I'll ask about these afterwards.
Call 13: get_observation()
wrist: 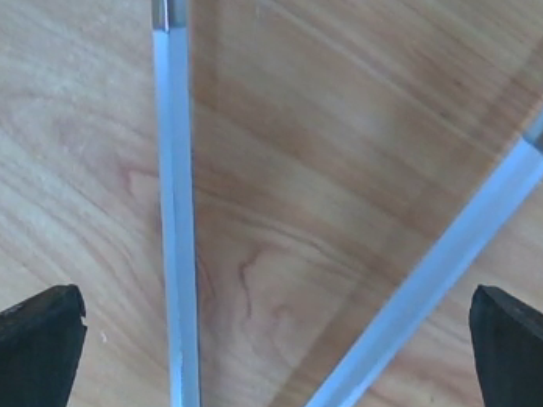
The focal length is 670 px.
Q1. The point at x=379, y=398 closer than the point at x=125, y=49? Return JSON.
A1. {"value": false}

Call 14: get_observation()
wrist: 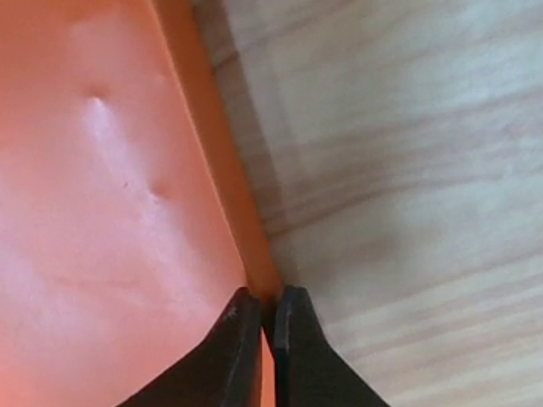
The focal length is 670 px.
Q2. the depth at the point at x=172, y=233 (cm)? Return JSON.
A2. {"value_cm": 14.8}

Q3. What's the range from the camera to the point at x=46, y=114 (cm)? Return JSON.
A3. {"value_cm": 13.9}

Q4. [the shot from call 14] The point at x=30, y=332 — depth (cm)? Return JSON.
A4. {"value_cm": 16.7}

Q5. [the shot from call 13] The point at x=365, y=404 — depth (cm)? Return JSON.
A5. {"value_cm": 19.9}

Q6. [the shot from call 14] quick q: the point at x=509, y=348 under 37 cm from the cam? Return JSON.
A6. {"value": true}

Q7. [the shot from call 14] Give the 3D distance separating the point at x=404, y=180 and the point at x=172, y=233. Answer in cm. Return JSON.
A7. {"value_cm": 5.1}

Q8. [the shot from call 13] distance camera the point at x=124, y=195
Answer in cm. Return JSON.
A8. {"value_cm": 18.2}

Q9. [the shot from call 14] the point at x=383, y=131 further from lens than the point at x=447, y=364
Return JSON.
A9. {"value": false}

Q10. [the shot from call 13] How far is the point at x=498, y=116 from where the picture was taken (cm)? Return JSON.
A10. {"value_cm": 17.3}

